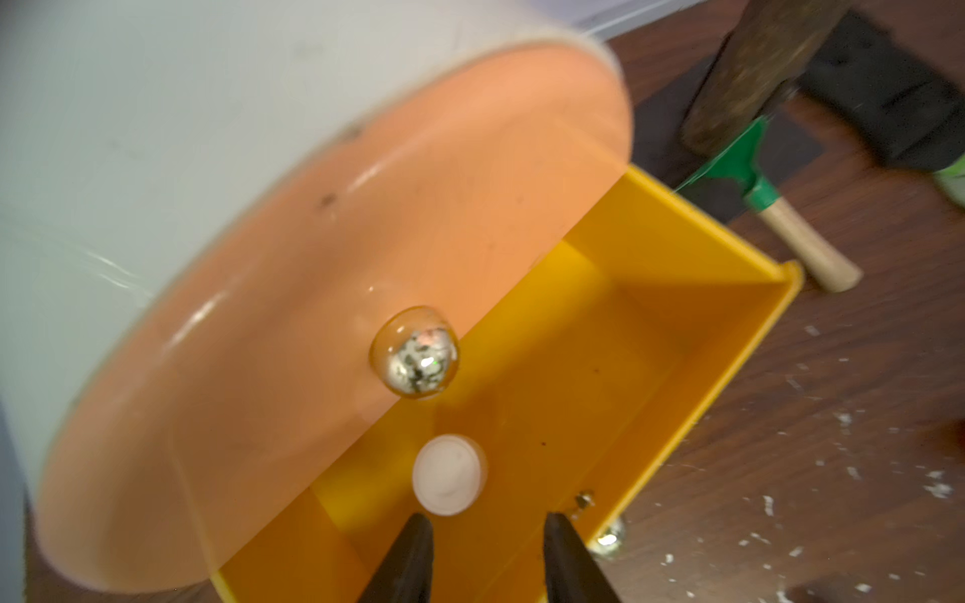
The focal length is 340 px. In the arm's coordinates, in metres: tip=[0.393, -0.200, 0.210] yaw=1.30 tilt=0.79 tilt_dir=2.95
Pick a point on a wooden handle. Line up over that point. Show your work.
Wooden handle: pixel (836, 273)
Going straight down, the gripper lands at: (502, 471)
Gap right in the picture ≈ 0.277 m
Gap up in the picture ≈ 0.142 m
Picture right, in the arm's axes = (cos(yaw), sin(yaw)) = (cos(1.30), sin(1.30)) = (0.267, 0.964)
Picture up, in the arm's axes = (-sin(yaw), cos(yaw)) = (-0.964, 0.267)
Move = gap right * picture right + gap up * picture up = 0.277 * (0.267, 0.964) + 0.142 * (-0.964, 0.267) = (-0.063, 0.305) m
Goal = tip + move = (0.393, -0.200) + (-0.063, 0.305) = (0.330, 0.105) m
Length of the move = sqrt((-0.063)^2 + 0.305^2) = 0.311 m
Lined up before moving (within 0.02 m)? 0.311 >= 0.02, so no
